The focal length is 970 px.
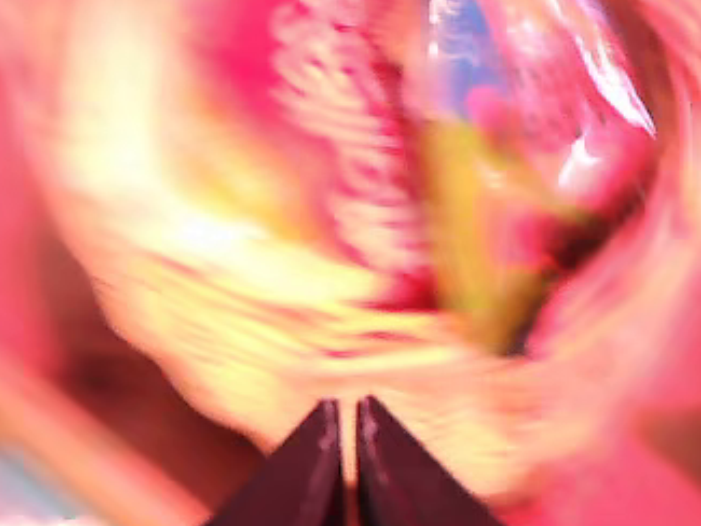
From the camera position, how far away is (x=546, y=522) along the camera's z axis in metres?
0.33

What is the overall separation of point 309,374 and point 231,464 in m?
0.12

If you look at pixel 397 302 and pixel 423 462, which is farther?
pixel 397 302

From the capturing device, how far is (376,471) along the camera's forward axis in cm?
10.9

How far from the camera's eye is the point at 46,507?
319 mm

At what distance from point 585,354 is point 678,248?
0.125 feet

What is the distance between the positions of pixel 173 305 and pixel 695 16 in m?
0.16

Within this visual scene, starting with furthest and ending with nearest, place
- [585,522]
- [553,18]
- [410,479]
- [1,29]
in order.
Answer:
1. [1,29]
2. [585,522]
3. [553,18]
4. [410,479]

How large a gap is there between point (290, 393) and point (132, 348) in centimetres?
12.5

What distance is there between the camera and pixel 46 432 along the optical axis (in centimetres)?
26.3

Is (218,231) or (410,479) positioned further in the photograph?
(218,231)

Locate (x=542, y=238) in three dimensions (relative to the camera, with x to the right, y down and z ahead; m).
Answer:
(0.044, -0.006, 0.224)

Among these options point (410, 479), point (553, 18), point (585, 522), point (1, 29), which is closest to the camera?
point (410, 479)

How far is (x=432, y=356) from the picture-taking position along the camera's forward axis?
21.9 centimetres

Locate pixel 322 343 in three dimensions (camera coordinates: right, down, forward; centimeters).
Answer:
(-0.6, 1.8, 22.2)

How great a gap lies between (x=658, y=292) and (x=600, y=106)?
4.6cm

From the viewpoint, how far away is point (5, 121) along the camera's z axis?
1.276 ft

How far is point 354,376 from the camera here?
22.0cm

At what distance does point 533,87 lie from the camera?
222 mm

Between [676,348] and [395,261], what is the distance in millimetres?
172

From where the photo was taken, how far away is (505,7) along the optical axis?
220 millimetres

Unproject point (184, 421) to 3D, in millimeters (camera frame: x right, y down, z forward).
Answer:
(-57, 54, 336)

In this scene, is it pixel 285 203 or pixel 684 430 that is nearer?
pixel 285 203
